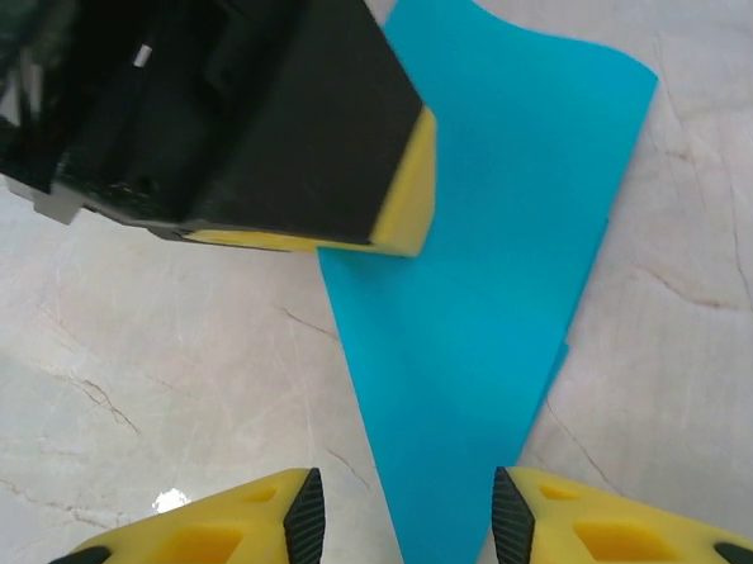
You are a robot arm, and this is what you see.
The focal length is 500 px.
**Question:** how far do I still have to push forward to be even with the blue paper @ (454, 330)
Answer in mm.
**Answer:** 70mm

**Question:** sideways offset the blue paper @ (454, 330) vs gripper
Answer in mm.
**Answer:** 15mm right

